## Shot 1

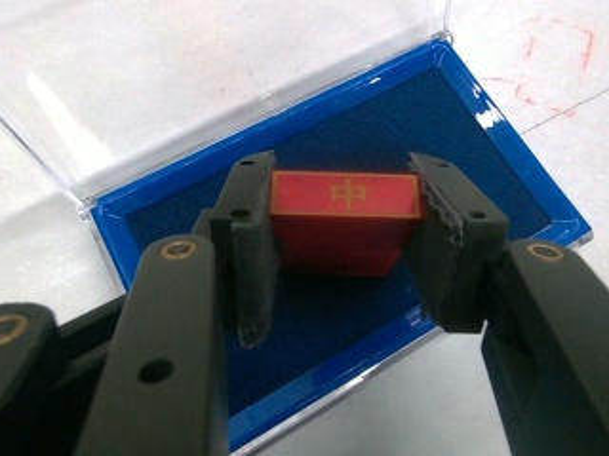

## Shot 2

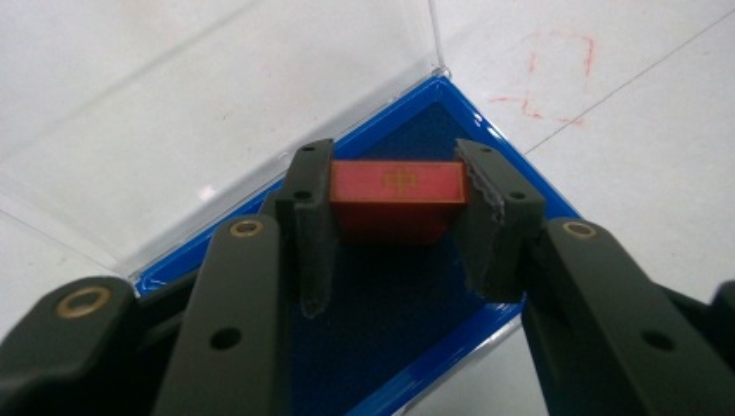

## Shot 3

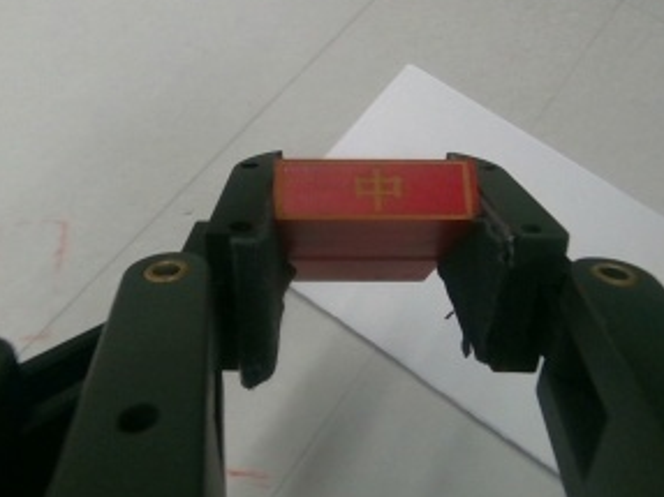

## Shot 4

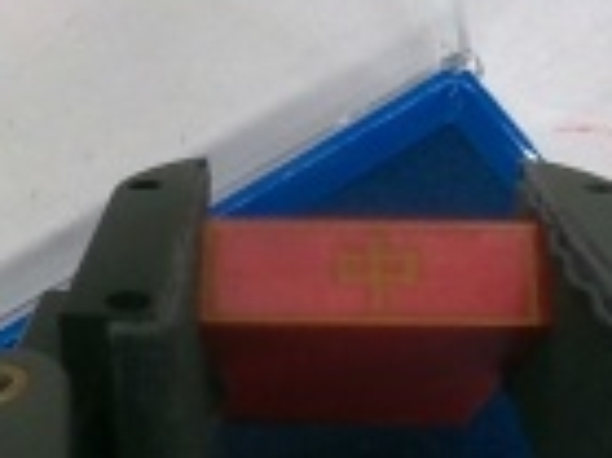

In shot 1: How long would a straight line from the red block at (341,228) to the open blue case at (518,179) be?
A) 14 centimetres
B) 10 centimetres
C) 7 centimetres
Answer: C) 7 centimetres
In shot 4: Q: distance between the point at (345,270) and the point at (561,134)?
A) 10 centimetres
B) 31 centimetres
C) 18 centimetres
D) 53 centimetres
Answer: A) 10 centimetres
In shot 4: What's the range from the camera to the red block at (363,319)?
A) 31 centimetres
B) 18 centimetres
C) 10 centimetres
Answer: C) 10 centimetres
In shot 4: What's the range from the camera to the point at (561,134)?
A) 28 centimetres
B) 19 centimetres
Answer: B) 19 centimetres
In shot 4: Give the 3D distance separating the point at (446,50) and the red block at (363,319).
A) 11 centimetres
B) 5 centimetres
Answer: A) 11 centimetres
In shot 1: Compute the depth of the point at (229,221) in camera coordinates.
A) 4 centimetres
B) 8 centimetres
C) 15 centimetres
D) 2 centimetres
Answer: B) 8 centimetres
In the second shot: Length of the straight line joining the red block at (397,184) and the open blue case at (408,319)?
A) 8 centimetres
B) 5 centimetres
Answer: B) 5 centimetres
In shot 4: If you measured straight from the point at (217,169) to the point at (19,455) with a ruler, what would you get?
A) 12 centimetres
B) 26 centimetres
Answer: A) 12 centimetres
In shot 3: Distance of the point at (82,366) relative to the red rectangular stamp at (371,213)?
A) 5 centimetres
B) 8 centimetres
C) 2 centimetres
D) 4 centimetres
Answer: A) 5 centimetres
